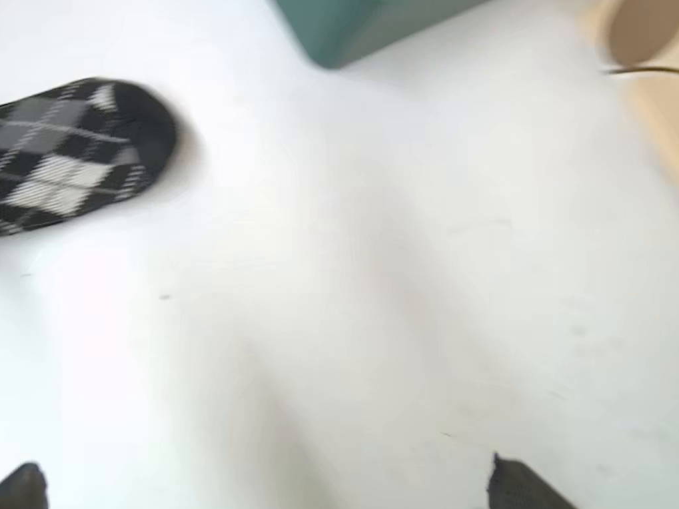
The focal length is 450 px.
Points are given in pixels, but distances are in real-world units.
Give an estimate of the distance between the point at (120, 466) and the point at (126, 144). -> 16.2cm
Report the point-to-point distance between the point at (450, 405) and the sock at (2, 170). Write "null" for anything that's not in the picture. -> 30.1cm
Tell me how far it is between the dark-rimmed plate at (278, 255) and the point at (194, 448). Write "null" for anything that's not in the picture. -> null
